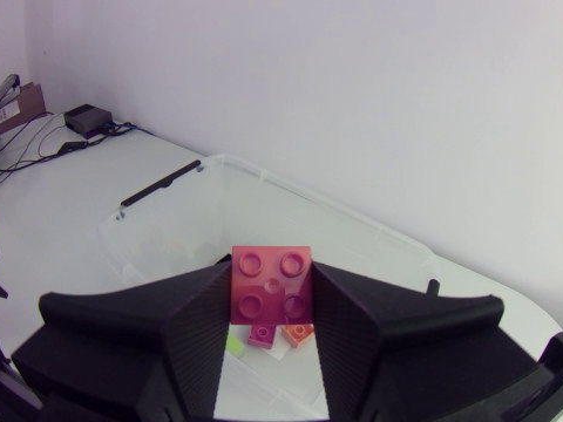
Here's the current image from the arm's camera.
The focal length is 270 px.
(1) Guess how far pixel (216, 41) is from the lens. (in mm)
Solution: The depth is 463 millimetres.
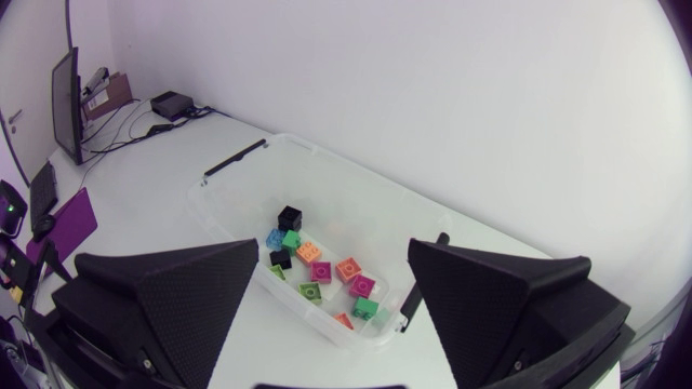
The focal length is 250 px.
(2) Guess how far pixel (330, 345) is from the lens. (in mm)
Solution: The depth is 297 millimetres.
